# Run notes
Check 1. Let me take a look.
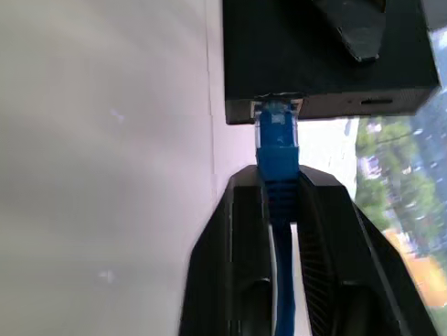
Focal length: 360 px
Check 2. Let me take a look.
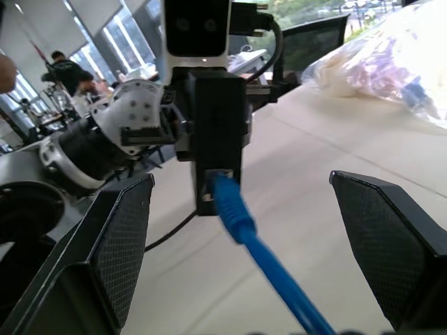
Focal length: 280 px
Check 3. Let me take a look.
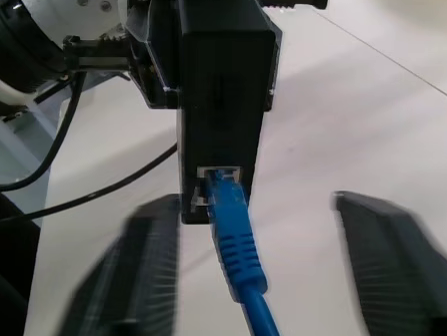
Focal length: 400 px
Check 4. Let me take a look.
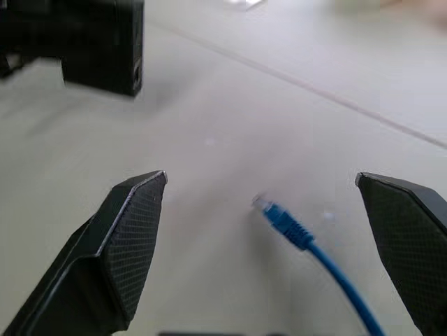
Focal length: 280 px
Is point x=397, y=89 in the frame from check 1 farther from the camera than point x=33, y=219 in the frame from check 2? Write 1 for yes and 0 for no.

0

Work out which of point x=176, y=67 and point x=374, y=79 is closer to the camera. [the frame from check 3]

point x=176, y=67

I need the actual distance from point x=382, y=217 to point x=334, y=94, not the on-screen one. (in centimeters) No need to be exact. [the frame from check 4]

18

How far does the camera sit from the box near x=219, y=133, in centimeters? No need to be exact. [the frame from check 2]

13

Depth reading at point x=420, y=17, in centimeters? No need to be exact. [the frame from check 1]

9

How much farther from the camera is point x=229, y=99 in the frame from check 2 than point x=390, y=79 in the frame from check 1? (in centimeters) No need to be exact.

4

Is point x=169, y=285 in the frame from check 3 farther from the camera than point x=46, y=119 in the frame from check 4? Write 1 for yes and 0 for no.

0

